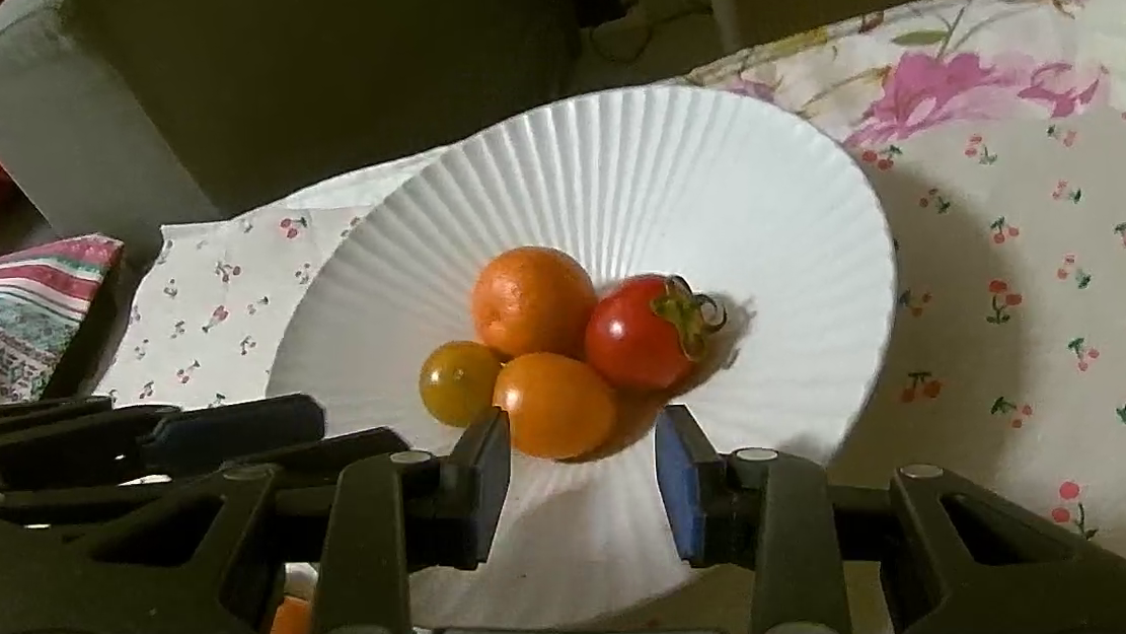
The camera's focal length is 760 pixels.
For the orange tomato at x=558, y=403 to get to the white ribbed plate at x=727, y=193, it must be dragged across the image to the right.
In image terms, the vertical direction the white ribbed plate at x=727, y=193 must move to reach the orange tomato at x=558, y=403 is down.
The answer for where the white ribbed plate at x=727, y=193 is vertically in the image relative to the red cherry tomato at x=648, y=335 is up.
